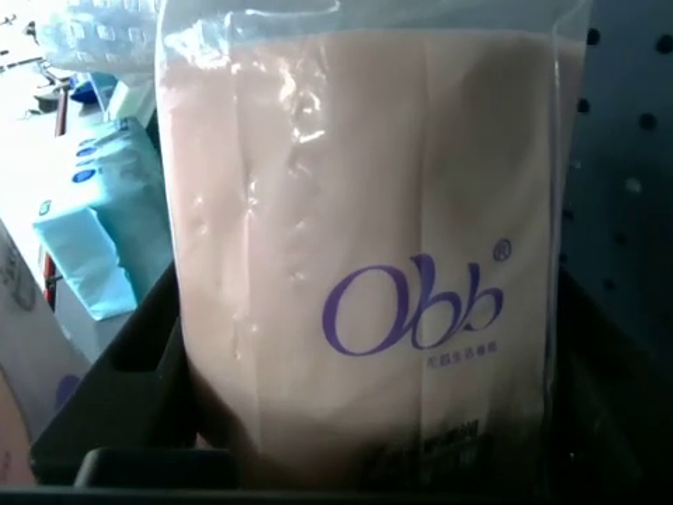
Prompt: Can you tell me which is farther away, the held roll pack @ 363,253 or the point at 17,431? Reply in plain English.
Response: In this photo, of the held roll pack @ 363,253 and the point at 17,431, the more distant one is the point at 17,431.

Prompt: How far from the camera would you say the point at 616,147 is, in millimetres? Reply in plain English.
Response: Relative to the camera, the point at 616,147 sits at a depth of 199 millimetres.

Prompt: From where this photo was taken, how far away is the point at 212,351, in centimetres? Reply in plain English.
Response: The camera sees the point at 212,351 at a depth of 7.6 centimetres.

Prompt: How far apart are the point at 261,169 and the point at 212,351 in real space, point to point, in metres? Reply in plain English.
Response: The real-world distance between the point at 261,169 and the point at 212,351 is approximately 0.032 metres.

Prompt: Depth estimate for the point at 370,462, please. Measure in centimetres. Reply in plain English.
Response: From where the picture was taken, the point at 370,462 is about 7.7 centimetres away.

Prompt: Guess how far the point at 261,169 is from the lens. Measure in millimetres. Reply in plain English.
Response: Along the camera's viewing axis, the point at 261,169 is 64 millimetres out.

